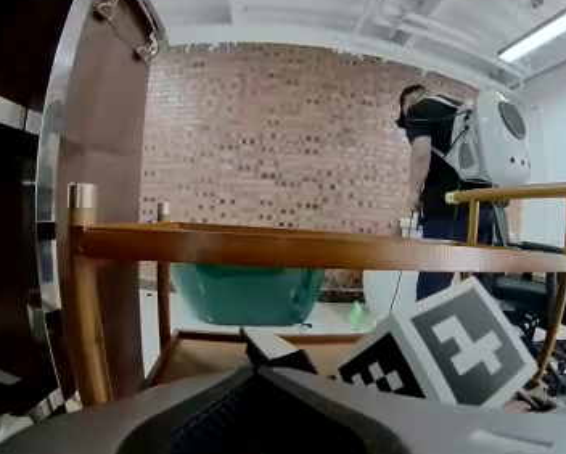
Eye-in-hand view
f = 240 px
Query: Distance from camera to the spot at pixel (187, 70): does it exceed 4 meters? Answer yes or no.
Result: no
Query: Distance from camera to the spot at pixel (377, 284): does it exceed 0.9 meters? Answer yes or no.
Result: yes
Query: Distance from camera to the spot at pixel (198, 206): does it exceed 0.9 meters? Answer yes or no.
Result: yes
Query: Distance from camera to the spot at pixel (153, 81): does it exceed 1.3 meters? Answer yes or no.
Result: yes
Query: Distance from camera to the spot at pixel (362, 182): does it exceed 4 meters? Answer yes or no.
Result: no
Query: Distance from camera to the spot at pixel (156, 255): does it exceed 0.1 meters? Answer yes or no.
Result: yes
